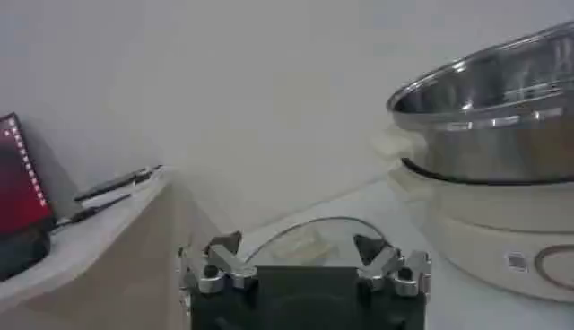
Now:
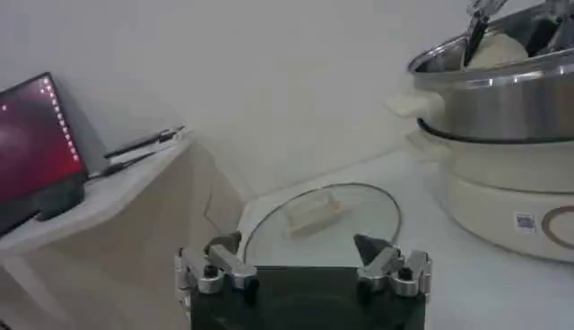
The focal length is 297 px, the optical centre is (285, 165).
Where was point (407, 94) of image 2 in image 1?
[389, 134]
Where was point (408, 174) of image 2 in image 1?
[393, 206]
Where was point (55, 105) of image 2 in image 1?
[20, 148]
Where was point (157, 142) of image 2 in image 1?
[132, 183]
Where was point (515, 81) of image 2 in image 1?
[493, 124]
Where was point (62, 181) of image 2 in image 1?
[26, 229]
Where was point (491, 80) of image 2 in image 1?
[470, 123]
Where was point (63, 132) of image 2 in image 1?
[29, 175]
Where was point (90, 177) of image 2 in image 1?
[58, 224]
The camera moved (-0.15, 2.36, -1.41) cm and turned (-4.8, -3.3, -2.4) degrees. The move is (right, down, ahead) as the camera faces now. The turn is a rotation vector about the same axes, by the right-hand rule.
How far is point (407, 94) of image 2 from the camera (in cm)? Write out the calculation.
Same point in image 1: (389, 134)
Lens distortion: small
Corrected for the turn = (389, 134) rotated by (4.8, 3.3, 2.4) degrees = (412, 113)
Parallax in y = 113 - 94 = 19 px
Pixels from centre = 113 - 165 = -52 px
Depth = (focal length * move down - pixels from centre * move ahead) / parallax = (297 * 2.36 - (-52) * (-1.41)) / 19 = (700.92 - 73.32) / 19 = 627.6 / 19 = 33.0 cm
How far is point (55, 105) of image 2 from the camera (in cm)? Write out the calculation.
Same point in image 1: (20, 148)
Lens distortion: small
Corrected for the turn = (20, 148) rotated by (4.8, 3.3, 2.4) degrees = (48, 114)
Parallax in y = 114 - 105 = 9 px, too small to triangulate
Depth by eye: about 65.3 cm
